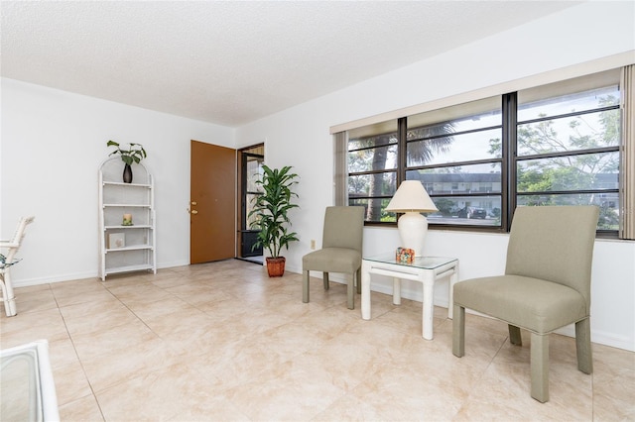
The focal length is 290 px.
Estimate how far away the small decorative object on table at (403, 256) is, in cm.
236.7
